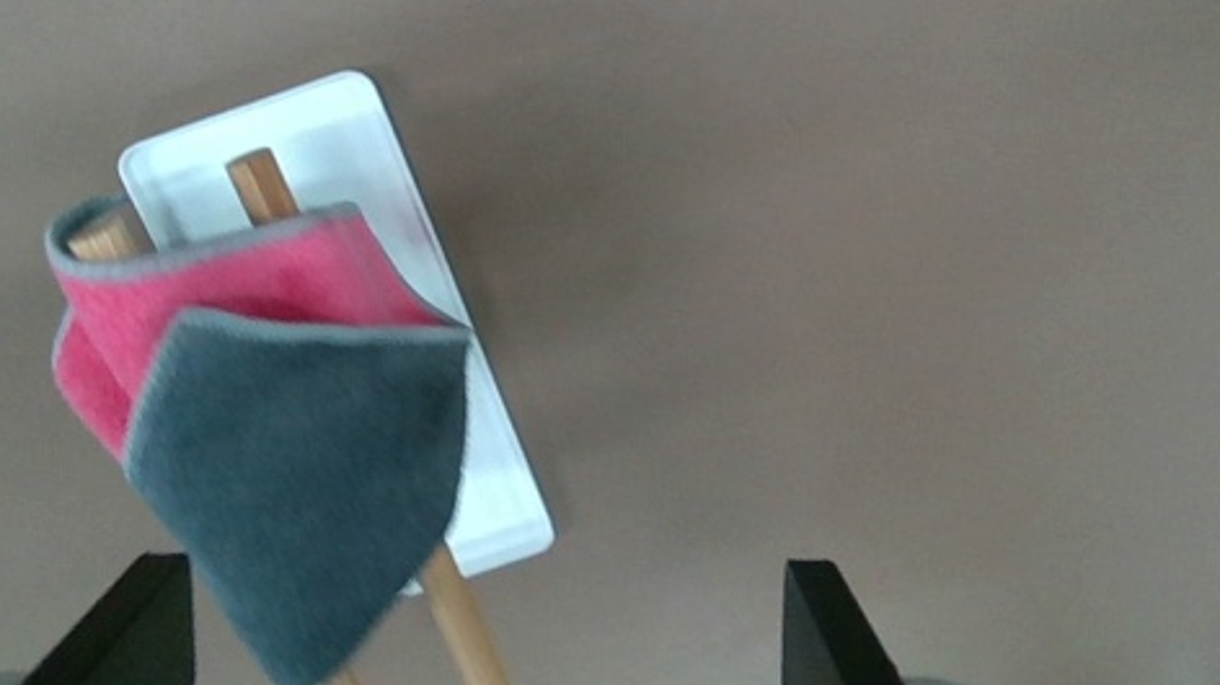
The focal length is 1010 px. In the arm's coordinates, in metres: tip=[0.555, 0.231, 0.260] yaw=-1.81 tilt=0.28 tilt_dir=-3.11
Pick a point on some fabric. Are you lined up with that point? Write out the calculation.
Fabric: at (275, 389)
Where the gripper would land: (479, 132)
Error right in the picture ≈ -0.062 m
Error up in the picture ≈ -0.036 m
Picture right, in the arm's axes = (cos(yaw), sin(yaw)) = (cos(-1.81), sin(-1.81)) = (-0.237, -0.972)
Picture up, in the arm's axes = (-sin(yaw), cos(yaw)) = (0.972, -0.237)
Move = error right * picture right + error up * picture up = -0.062 * (-0.237, -0.972) + (-0.036) * (0.972, -0.237) = (-0.020, 0.069) m
Target = tip + move = (0.555, 0.231) + (-0.020, 0.069) = (0.535, 0.300) m
Distance to move = sqrt((-0.020)^2 + 0.069^2) = 0.072 m
Lined up (within 0.02 m)? 0.072 >= 0.02, so no
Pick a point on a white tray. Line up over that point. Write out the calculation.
White tray: at (332, 138)
Where the gripper would land: (479, 132)
Error right in the picture ≈ -0.058 m
Error up in the picture ≈ 0.002 m
Picture right, in the arm's axes = (cos(yaw), sin(yaw)) = (cos(-1.81), sin(-1.81)) = (-0.237, -0.972)
Picture up, in the arm's axes = (-sin(yaw), cos(yaw)) = (0.972, -0.237)
Move = error right * picture right + error up * picture up = -0.058 * (-0.237, -0.972) + 0.002 * (0.972, -0.237) = (0.016, 0.056) m
Target = tip + move = (0.555, 0.231) + (0.016, 0.056) = (0.571, 0.287) m
Distance to move = sqrt(0.016^2 + 0.056^2) = 0.058 m
Lined up before the move (within 0.02 m)? 0.058 >= 0.02, so no
